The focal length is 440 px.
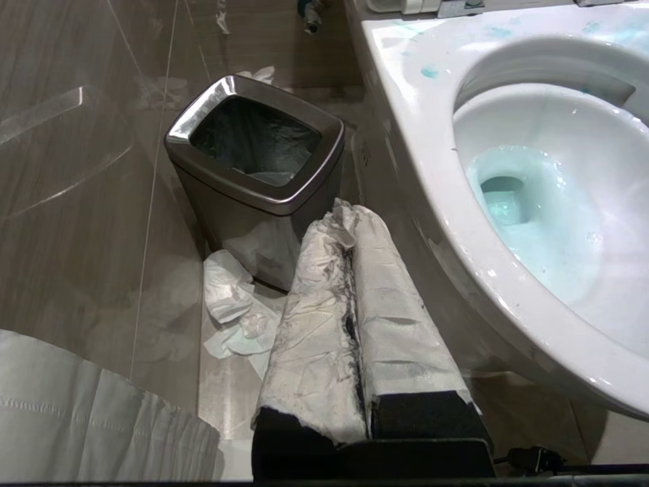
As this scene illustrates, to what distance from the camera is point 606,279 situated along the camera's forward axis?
546 mm

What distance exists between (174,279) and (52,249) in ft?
1.034

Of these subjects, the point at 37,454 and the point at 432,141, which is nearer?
the point at 37,454

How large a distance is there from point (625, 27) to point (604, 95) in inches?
3.06

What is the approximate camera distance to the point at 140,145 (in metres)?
0.546

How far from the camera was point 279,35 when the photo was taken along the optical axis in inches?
38.31

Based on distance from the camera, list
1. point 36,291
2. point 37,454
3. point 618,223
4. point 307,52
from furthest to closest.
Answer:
point 307,52 → point 618,223 → point 36,291 → point 37,454

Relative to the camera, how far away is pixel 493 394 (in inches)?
29.07

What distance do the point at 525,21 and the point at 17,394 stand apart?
0.622 m

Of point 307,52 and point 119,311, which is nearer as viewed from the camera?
point 119,311

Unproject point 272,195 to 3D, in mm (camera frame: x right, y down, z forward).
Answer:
(-67, -62, 563)

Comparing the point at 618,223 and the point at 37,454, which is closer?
the point at 37,454

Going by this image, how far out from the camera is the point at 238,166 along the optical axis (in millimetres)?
757

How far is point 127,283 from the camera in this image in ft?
1.490

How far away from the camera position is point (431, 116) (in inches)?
18.71

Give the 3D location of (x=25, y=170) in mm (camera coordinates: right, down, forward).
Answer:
(-207, -51, 293)

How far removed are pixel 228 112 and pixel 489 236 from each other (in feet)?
1.506

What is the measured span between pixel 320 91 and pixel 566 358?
3.016 feet

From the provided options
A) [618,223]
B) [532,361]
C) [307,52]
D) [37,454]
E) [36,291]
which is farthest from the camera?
[307,52]

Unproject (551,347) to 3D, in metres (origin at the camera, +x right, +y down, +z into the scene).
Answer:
(0.175, 0.080, 0.346)

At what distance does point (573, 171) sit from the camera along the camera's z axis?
62.2 centimetres

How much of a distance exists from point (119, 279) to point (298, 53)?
0.766 metres

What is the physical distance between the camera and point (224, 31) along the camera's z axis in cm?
95.8
